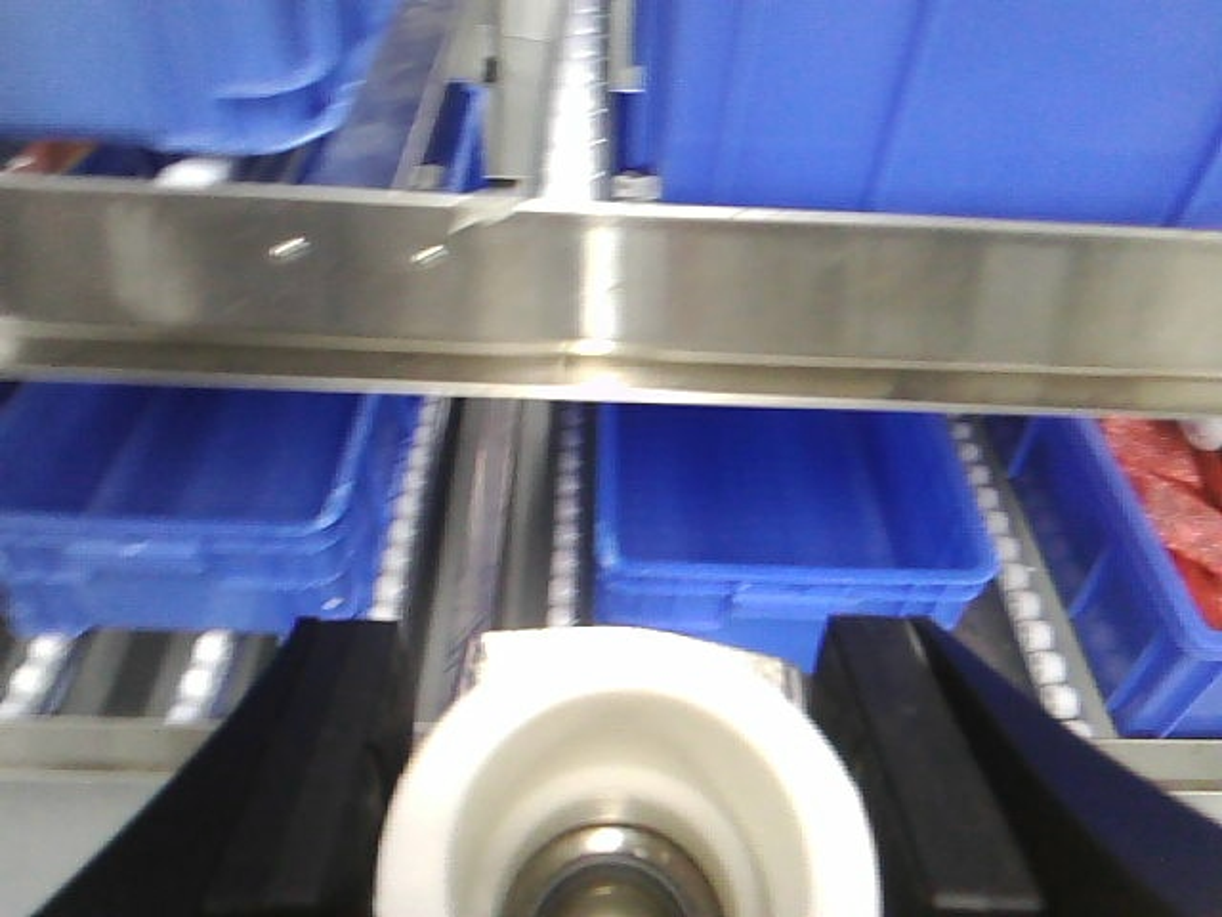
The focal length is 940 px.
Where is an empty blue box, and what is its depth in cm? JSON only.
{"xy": [783, 505], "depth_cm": 97.1}
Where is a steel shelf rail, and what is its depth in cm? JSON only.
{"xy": [611, 287], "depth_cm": 41.7}
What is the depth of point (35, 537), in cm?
77.1
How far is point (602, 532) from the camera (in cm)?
80.3
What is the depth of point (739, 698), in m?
0.099
